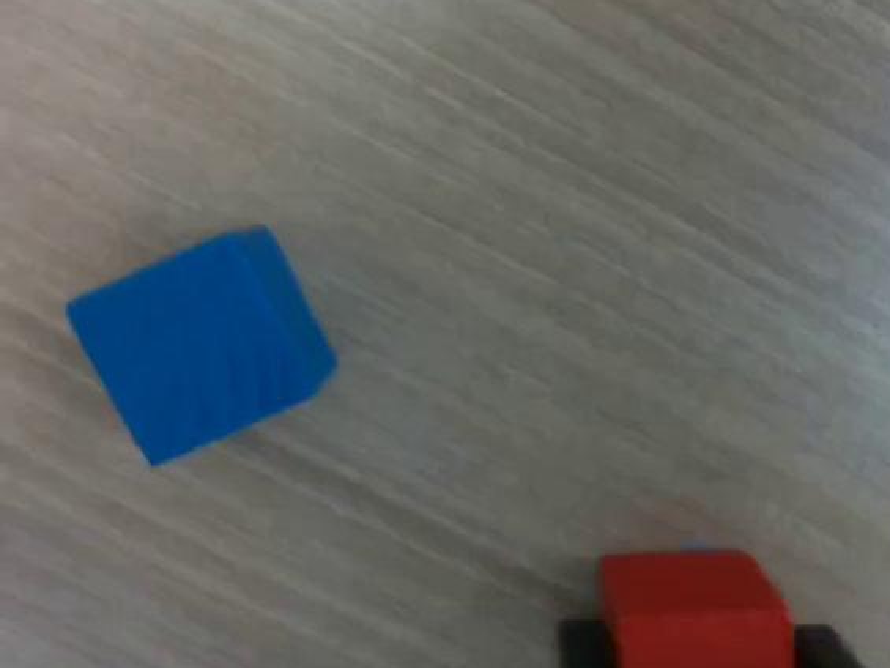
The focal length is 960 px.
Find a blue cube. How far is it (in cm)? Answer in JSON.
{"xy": [205, 342], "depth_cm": 13.1}
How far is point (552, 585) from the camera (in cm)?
16.5
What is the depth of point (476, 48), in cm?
15.0
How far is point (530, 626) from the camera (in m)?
0.166
